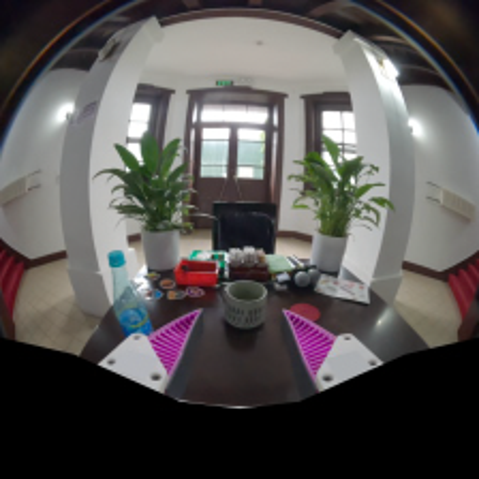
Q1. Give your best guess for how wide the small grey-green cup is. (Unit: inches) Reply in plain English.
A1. That'd be about 3.6 inches.

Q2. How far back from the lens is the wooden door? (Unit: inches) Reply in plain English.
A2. The camera is 134.2 inches from the wooden door.

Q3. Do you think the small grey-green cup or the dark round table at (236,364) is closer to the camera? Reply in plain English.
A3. The dark round table, it seems.

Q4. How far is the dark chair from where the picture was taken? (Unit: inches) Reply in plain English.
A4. That's 44.6 inches.

